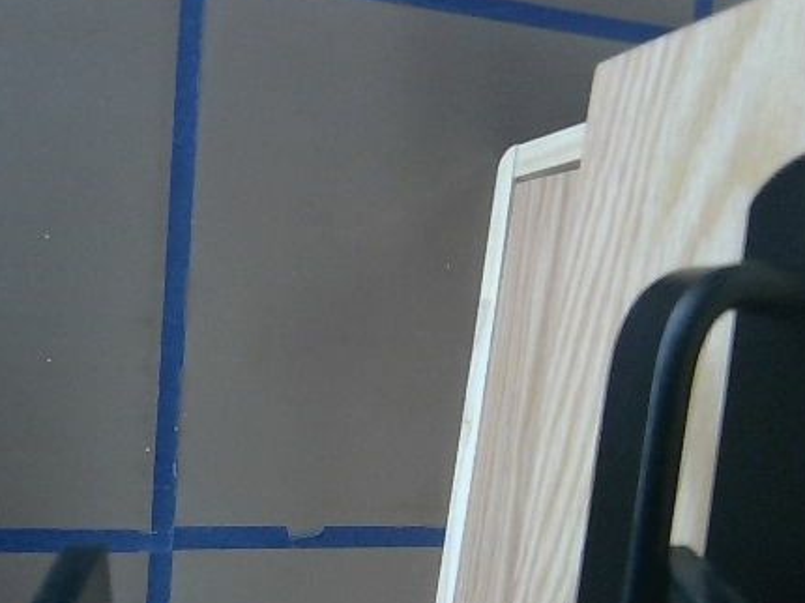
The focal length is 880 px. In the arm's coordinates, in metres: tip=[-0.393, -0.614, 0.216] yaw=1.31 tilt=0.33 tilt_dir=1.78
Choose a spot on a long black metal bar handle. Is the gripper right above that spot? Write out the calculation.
Long black metal bar handle: pixel (673, 315)
Going straight down, the gripper lands at: (198, 422)
Offset right in the image: about 0.037 m
Offset up in the image: about 0.046 m
Image right, in the arm's axes = (cos(yaw), sin(yaw)) = (cos(1.31), sin(1.31)) = (0.258, 0.966)
Image up, in the arm's axes = (-sin(yaw), cos(yaw)) = (-0.966, 0.258)
Move = offset right * image right + offset up * image up = 0.037 * (0.258, 0.966) + 0.046 * (-0.966, 0.258) = (-0.035, 0.048) m
New position = tip + move = (-0.393, -0.614) + (-0.035, 0.048) = (-0.428, -0.566) m
Distance to move = sqrt((-0.035)^2 + 0.048^2) = 0.059 m
Lined up (within 0.02 m)? 0.059 >= 0.02, so no
